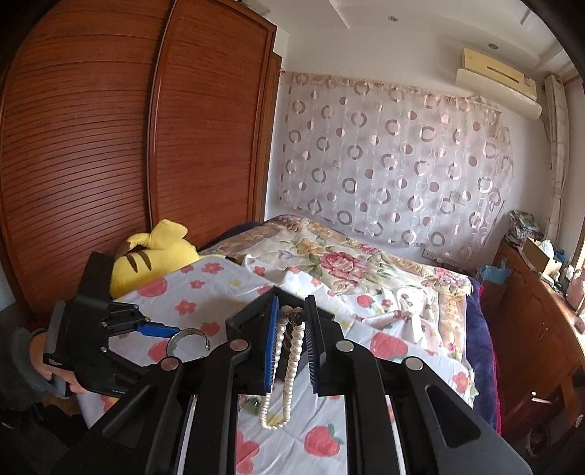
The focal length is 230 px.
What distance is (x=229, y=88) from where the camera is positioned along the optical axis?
927mm

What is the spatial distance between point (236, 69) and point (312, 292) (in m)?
1.178

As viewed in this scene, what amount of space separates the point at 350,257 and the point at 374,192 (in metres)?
0.961

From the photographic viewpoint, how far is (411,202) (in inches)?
69.95

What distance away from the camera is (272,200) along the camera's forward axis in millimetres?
2466

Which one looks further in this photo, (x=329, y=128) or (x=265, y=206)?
(x=265, y=206)

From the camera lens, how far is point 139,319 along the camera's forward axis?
22.3 cm

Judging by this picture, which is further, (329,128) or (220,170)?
(329,128)

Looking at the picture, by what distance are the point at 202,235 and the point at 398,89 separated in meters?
1.961

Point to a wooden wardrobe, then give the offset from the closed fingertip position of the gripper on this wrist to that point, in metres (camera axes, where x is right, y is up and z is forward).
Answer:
(110, 146), offset (-0.680, 0.412, 0.448)

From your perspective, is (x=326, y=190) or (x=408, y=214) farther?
(x=326, y=190)

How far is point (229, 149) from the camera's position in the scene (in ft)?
3.649

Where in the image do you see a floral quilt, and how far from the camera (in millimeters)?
(347, 263), 1184 millimeters

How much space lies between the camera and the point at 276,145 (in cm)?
221.9

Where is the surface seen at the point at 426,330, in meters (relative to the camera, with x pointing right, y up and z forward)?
(0.497, -0.310, 0.680)

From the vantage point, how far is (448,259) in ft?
5.581

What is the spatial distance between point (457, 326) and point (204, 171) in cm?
140.2

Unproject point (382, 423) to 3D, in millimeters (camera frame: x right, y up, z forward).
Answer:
(24, -46, 42)

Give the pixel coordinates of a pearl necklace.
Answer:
[289, 369]

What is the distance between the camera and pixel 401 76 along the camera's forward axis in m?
1.392
